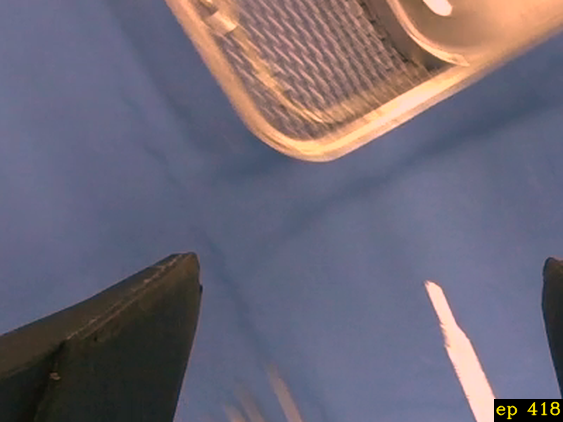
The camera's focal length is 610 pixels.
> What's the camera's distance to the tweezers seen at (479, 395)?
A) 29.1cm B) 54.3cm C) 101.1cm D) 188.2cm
A)
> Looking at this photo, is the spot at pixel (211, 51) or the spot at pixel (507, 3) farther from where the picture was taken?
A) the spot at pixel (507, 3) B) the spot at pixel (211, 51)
A)
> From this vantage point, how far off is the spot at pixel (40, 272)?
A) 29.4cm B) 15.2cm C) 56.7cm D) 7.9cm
A)
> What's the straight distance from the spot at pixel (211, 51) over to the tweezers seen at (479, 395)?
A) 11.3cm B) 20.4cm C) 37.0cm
B)
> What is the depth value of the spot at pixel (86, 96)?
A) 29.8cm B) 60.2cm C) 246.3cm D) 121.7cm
A)
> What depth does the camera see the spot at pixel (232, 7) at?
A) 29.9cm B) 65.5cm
A)
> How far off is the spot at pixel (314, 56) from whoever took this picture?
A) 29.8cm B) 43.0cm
A)
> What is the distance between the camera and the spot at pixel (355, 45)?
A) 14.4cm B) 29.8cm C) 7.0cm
B)
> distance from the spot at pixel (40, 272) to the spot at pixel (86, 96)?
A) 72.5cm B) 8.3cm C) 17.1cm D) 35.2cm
B)
